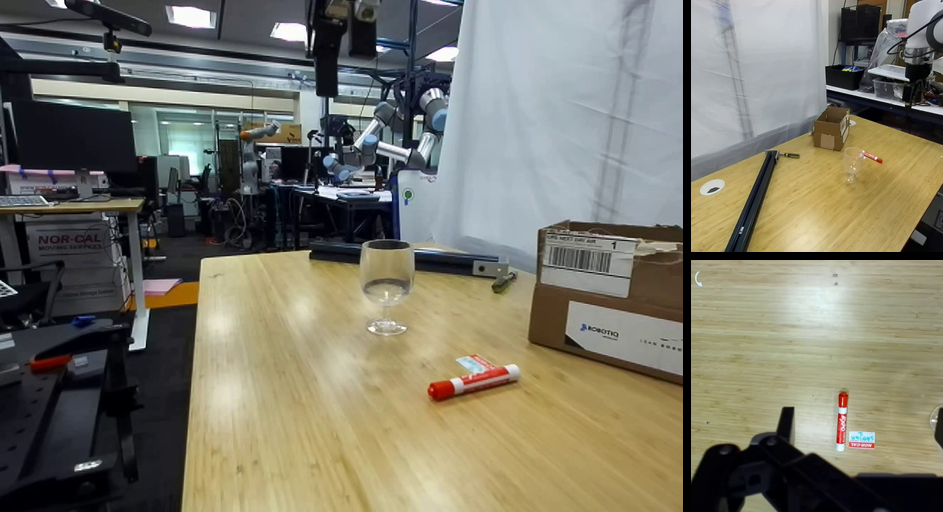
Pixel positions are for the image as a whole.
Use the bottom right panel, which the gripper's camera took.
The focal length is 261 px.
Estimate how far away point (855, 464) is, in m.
0.547
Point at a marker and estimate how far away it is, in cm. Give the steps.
Pixel: (841, 426)
Edges: (841, 451), (843, 390)
Size in the image = √((843 - 841)² + (451 - 390)²) = 61 px
True size ≈ 12.4 cm
Depth = focal length · true size / size in the image = 261 · 12.4 / 61 = 53.1 cm
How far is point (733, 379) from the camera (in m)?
0.531
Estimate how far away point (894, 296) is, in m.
0.437
